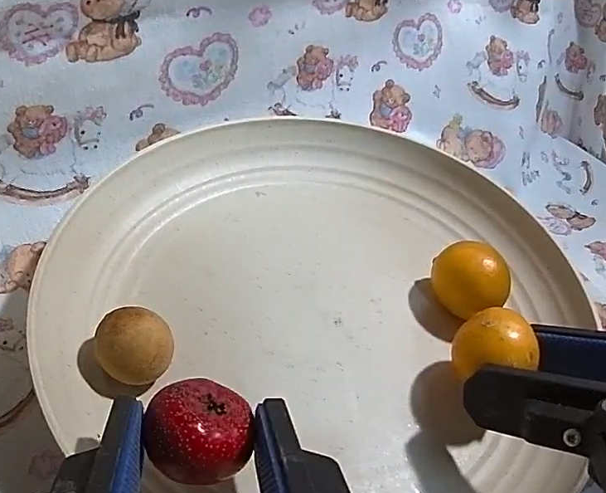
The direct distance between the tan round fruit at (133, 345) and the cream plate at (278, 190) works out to 10.3 centimeters.
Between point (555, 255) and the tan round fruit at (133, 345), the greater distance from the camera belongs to point (555, 255).
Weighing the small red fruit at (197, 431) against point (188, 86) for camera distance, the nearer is the small red fruit at (197, 431).
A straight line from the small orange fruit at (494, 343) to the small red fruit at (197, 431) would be 8.9 centimeters long.
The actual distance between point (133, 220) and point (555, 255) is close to 16.7 centimeters.
